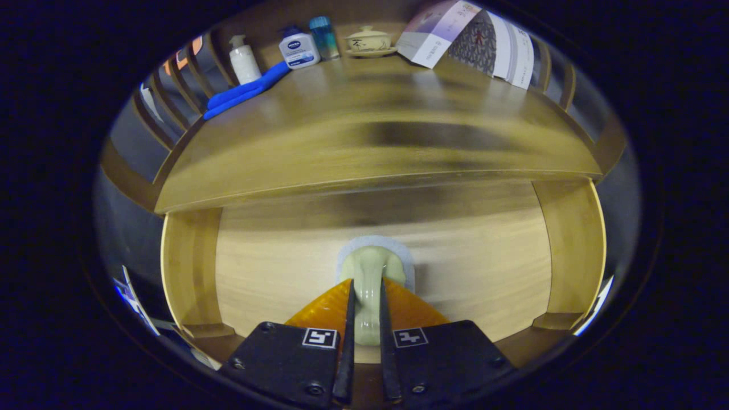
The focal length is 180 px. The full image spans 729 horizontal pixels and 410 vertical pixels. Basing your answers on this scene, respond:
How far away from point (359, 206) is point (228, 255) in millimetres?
205

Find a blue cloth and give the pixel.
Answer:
[244, 91]

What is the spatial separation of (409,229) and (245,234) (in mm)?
210

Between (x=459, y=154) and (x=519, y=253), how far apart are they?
0.551 ft

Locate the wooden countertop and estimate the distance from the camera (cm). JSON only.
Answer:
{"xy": [364, 142], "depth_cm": 9.9}

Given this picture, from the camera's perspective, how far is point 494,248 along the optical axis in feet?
0.529

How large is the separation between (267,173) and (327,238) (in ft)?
0.376

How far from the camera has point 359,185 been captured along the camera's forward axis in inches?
3.59

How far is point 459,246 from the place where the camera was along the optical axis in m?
0.170

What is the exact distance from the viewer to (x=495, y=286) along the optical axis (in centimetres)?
14.4

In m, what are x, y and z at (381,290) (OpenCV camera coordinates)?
(0.009, 0.068, 0.120)

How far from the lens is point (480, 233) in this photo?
170 millimetres

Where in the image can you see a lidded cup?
(368, 41)

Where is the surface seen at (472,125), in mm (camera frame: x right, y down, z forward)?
(72, -66, 101)

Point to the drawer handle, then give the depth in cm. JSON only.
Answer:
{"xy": [368, 285], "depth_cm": 12.5}

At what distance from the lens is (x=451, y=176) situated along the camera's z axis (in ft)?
0.286

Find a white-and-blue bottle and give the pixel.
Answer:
[299, 49]

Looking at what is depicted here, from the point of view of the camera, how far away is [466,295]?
5.94 inches

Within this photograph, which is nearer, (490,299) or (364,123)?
(364,123)

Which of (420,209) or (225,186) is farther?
(420,209)

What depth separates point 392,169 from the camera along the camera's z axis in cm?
8.9

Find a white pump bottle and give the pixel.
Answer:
(244,60)

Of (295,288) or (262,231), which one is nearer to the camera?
(295,288)
